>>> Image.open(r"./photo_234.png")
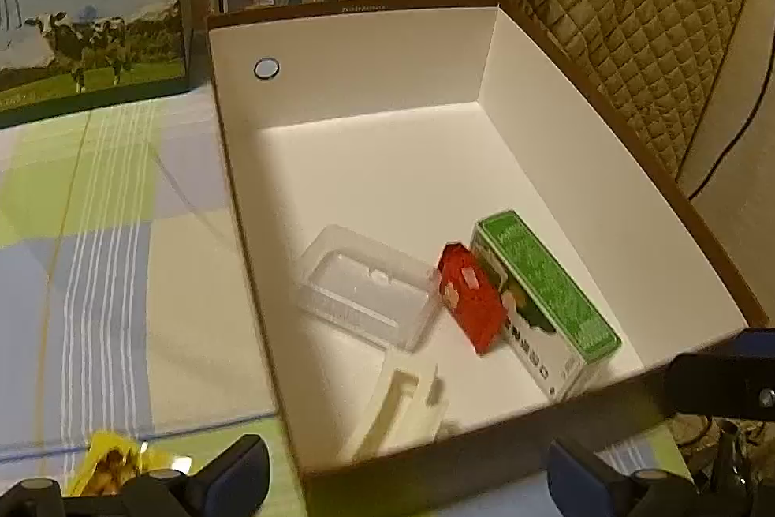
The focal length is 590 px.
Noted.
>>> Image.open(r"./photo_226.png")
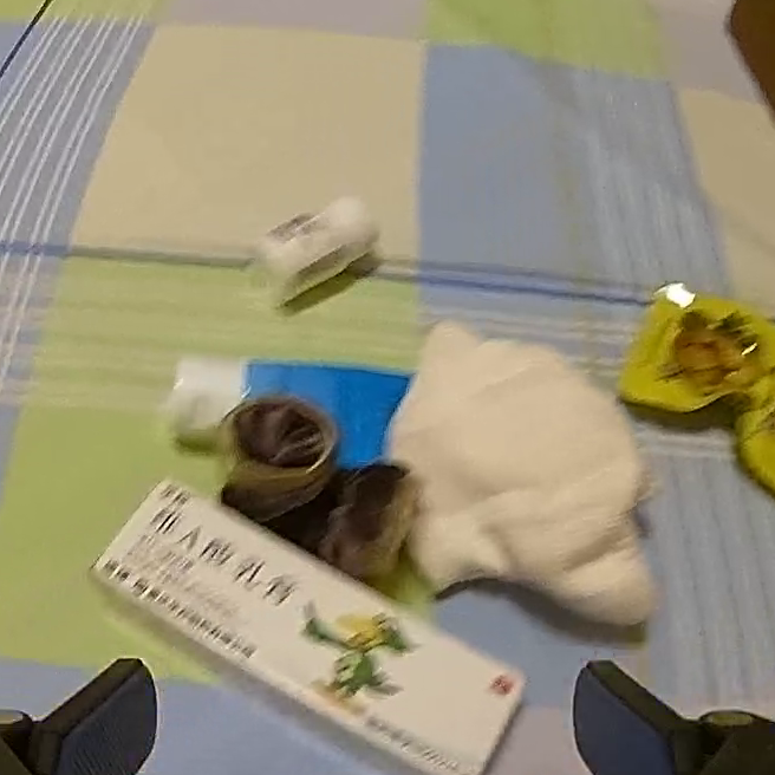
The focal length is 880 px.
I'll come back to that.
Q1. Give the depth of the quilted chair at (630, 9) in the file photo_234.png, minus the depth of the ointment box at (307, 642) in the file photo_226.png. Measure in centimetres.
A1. 39.2 centimetres

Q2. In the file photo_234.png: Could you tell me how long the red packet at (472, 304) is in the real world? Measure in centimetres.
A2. 6.6 centimetres

